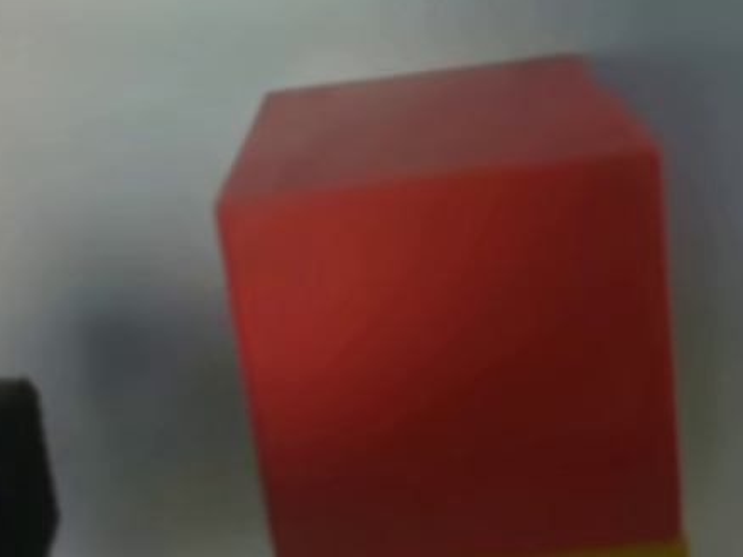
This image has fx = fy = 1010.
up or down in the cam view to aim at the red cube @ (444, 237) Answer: up
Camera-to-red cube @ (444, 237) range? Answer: 0.097 m
